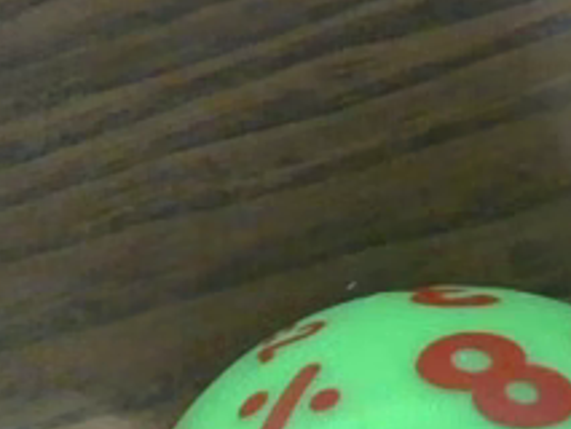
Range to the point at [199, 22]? around 117 mm
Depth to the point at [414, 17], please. around 113 mm
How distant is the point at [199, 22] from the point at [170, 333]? around 41 mm
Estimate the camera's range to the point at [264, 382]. around 80 mm
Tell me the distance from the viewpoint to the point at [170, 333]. around 121 mm
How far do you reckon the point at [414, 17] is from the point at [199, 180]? around 35 mm
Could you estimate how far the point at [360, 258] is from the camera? around 117 mm
